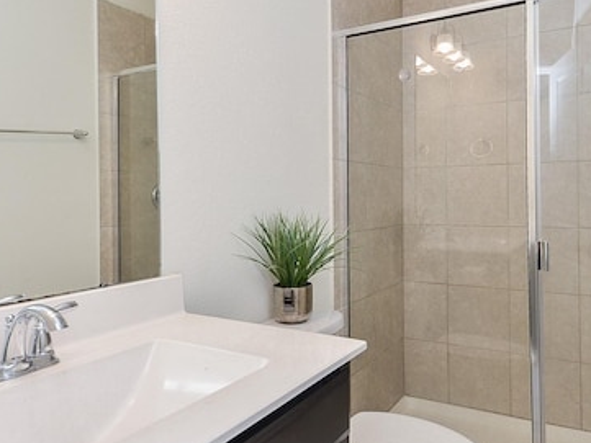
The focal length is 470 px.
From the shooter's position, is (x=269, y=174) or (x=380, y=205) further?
(x=380, y=205)

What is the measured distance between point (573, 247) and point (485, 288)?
42 centimetres

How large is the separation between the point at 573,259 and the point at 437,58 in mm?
1034

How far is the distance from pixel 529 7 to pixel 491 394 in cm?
158

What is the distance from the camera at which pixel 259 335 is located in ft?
3.20

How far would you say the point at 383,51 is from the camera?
1.98 metres

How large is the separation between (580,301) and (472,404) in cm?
66

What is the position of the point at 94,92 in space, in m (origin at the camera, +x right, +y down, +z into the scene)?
(-0.43, -0.29, 1.09)

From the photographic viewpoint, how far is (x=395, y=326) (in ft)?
7.15

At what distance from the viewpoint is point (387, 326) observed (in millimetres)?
2141

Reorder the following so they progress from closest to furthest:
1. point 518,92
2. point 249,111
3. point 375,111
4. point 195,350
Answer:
point 195,350, point 249,111, point 518,92, point 375,111

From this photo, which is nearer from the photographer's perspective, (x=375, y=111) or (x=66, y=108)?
(x=66, y=108)

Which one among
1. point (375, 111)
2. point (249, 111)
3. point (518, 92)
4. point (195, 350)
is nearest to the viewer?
point (195, 350)

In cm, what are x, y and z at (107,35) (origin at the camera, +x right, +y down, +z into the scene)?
(-42, -42, 112)

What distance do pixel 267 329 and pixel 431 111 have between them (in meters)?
1.48

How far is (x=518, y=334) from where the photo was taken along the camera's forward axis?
5.96 ft

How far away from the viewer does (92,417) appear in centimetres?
84

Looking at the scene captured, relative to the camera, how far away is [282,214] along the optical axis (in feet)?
5.29

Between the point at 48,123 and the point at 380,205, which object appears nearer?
the point at 48,123

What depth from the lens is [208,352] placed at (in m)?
0.90

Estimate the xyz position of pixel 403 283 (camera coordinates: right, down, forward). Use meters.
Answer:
(0.53, 0.30, 2.21)

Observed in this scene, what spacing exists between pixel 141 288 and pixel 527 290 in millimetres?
1413

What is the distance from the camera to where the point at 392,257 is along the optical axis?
2168 mm
